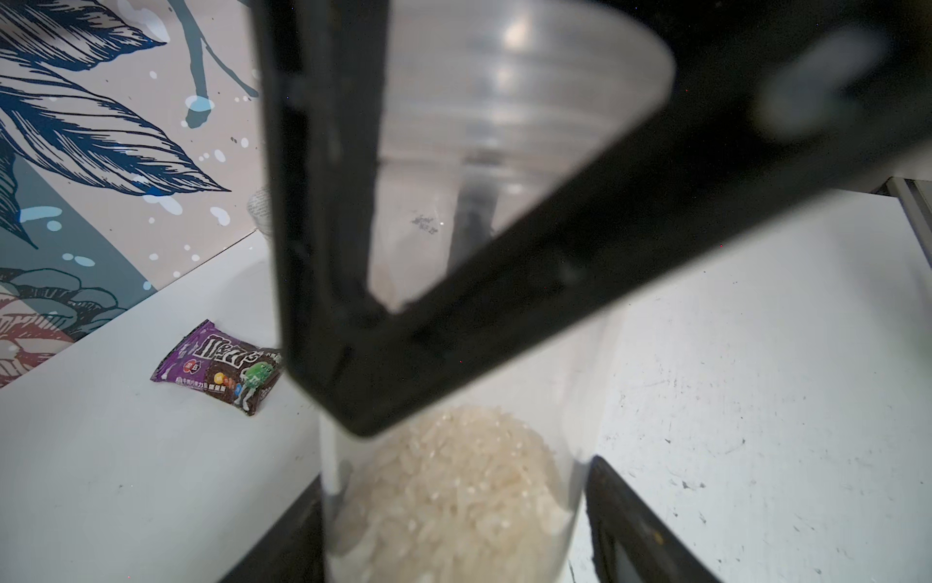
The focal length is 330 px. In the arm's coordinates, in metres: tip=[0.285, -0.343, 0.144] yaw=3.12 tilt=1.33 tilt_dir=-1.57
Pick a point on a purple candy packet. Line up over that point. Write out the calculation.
Purple candy packet: at (218, 365)
Going straight down, the gripper lands at: (488, 576)
Gap right in the picture ≈ -0.218 m
Gap up in the picture ≈ 0.127 m
Picture right, in the arm's axes = (cos(yaw), sin(yaw)) = (cos(3.12), sin(3.12)) = (-1.000, 0.022)
Picture up, in the arm's axes = (-sin(yaw), cos(yaw)) = (-0.022, -1.000)
Move = gap right × picture right + gap up × picture up = -0.218 × (-1.000, 0.022) + 0.127 × (-0.022, -1.000) = (0.215, -0.132) m
Target = tip + move = (0.285, -0.343) + (0.215, -0.132) = (0.500, -0.475) m
Distance to move = √(0.215² + (-0.132)²) = 0.252 m
Already lined up (within 0.02 m)? 0.252 ≥ 0.02, so no
